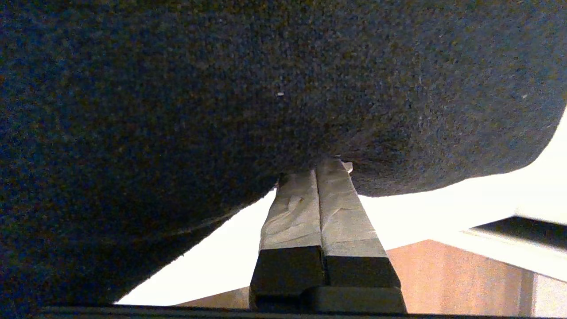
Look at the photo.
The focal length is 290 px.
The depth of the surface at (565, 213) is 38.2 cm.
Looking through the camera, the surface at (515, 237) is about 41.0 cm away.
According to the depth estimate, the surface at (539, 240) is 39.2 cm from the camera.
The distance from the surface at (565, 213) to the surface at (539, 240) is 4.7 cm.
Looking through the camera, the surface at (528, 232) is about 41.0 cm away.
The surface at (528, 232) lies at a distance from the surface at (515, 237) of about 1.9 cm.
